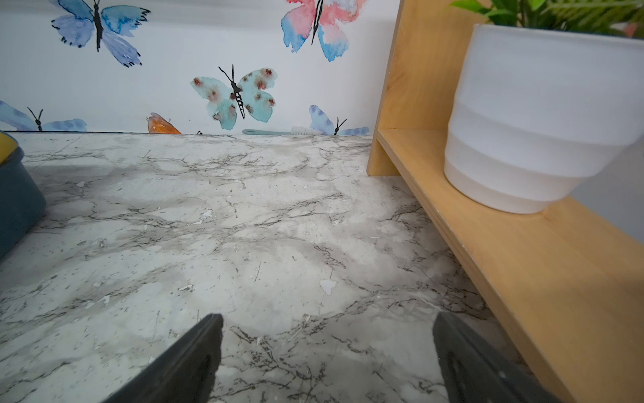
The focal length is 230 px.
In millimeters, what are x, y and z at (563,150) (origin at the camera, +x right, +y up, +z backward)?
(164, 31, -153)

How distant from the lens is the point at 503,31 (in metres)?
0.147

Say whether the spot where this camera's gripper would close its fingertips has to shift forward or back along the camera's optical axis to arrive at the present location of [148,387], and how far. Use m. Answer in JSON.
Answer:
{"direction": "back", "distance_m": 0.036}

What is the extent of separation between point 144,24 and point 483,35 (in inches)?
17.99

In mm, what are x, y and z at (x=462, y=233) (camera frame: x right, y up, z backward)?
(109, -24, -177)

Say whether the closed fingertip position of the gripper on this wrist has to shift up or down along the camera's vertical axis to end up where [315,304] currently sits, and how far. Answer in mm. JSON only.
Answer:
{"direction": "down", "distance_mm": 37}

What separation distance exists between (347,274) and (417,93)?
0.226 metres

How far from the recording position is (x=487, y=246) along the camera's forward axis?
16.8cm

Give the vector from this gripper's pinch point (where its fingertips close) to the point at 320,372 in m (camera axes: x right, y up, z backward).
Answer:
(-0.002, -0.067, -0.070)

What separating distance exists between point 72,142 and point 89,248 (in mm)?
264

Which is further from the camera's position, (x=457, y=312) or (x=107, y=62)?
(x=107, y=62)

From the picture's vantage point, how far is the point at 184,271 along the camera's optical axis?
21.6cm

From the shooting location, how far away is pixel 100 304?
0.186 meters

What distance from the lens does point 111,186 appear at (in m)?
0.295

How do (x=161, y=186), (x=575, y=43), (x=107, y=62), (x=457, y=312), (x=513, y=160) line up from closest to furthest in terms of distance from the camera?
(x=575, y=43) → (x=513, y=160) → (x=457, y=312) → (x=161, y=186) → (x=107, y=62)

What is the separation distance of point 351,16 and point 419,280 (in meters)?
0.392

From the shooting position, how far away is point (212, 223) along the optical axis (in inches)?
10.42

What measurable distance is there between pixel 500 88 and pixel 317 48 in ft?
1.064

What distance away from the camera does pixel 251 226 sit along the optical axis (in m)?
0.267

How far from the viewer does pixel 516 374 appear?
0.063 meters

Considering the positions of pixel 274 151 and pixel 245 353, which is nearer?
pixel 245 353

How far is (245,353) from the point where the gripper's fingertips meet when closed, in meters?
0.111

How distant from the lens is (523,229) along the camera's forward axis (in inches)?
7.31

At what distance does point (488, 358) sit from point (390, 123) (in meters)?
0.279

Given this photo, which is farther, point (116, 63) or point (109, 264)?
point (116, 63)

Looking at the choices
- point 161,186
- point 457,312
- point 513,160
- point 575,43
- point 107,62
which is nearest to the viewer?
point 575,43

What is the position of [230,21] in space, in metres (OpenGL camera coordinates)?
(-0.148, 0.266, -0.359)
